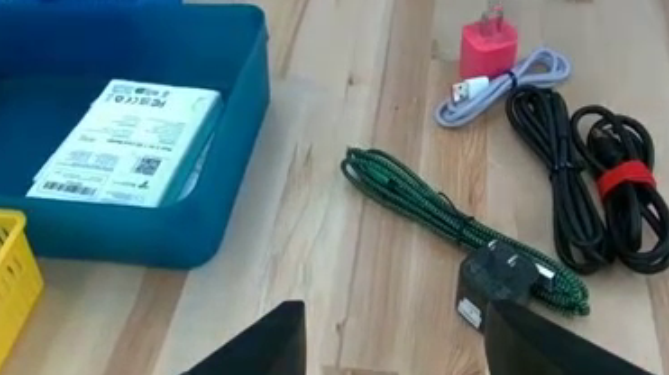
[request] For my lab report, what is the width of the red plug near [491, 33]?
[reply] ~3.7 cm
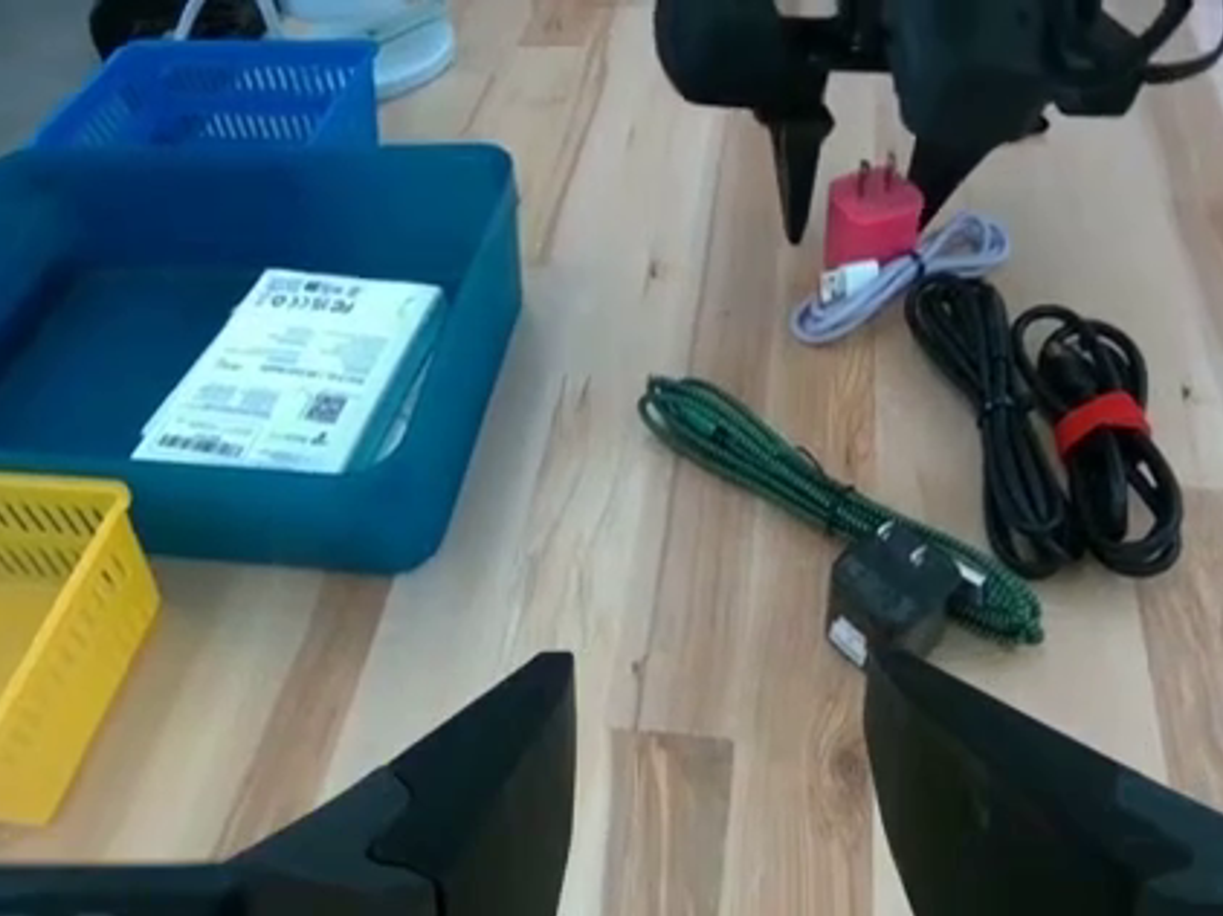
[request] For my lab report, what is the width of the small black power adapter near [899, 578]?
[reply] ~4.7 cm
